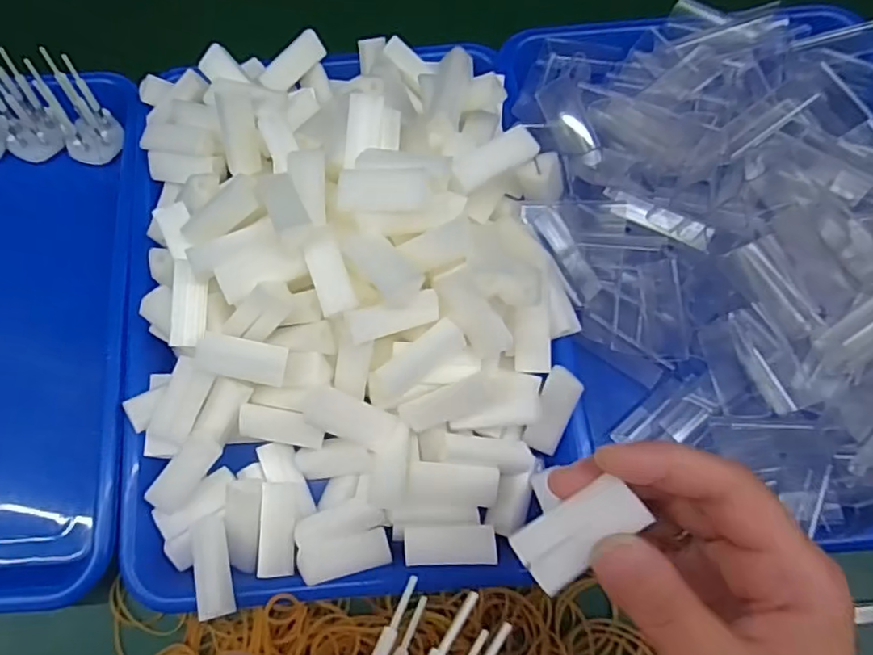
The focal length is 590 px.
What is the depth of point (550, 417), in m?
0.30
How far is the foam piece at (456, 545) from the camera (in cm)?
29.9
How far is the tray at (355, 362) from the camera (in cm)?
31.6
